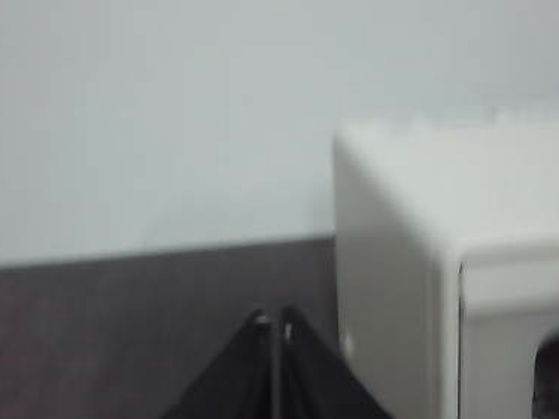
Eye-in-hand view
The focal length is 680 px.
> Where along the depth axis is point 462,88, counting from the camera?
73.7 centimetres
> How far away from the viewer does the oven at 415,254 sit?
29.7 centimetres
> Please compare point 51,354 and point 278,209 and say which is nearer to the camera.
Point 51,354
